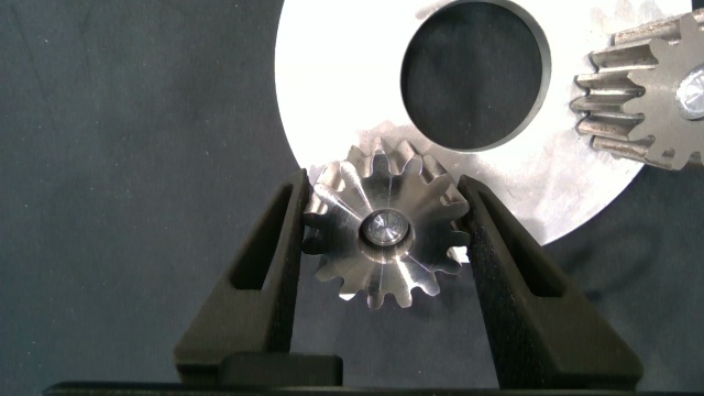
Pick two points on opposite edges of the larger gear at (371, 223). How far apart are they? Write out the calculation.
Physical size ~ 4.3 cm
Edge pixels: (306, 223), (453, 223)
Size in the image = 453 - 306 = 147 px
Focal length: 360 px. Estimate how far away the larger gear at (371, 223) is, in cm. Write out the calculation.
Distance = focal length * physical size / size in the image = 360 * 4.3 / 147 = 10.5 cm
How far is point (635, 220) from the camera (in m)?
0.140
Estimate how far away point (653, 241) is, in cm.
14.2
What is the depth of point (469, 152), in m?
0.130
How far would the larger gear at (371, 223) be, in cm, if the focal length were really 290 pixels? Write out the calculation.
Distance = focal length * physical size / size in the image = 290 * 4.3 / 147 = 8.5 cm
